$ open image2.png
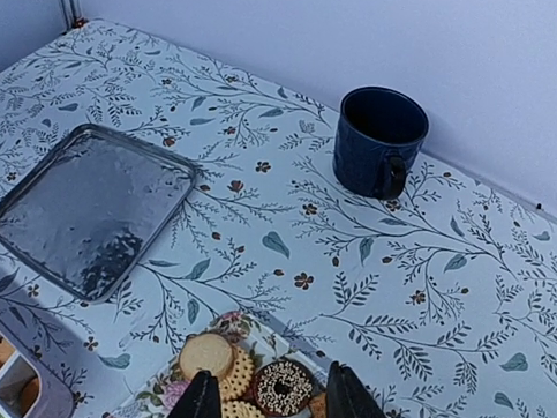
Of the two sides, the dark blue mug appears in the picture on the right.
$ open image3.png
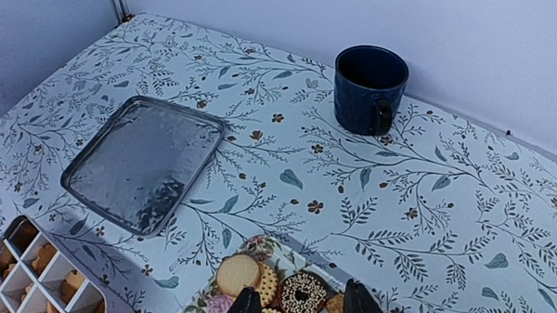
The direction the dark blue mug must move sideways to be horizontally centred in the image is left.
